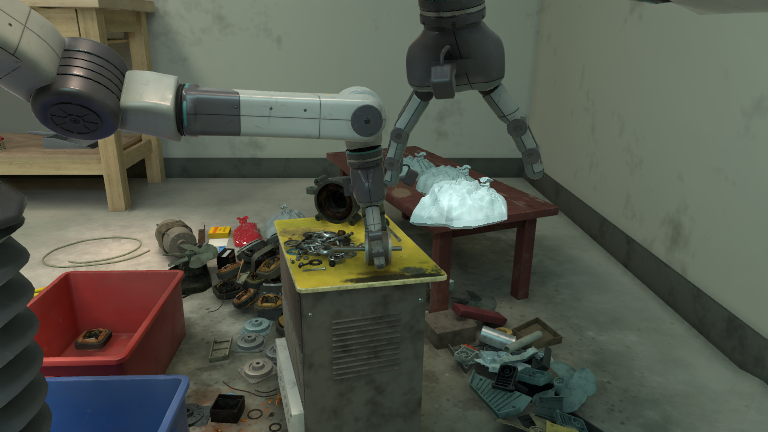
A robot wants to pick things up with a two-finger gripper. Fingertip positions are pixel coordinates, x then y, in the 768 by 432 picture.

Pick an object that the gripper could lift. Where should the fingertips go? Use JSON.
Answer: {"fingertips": [[207, 412], [251, 407]]}

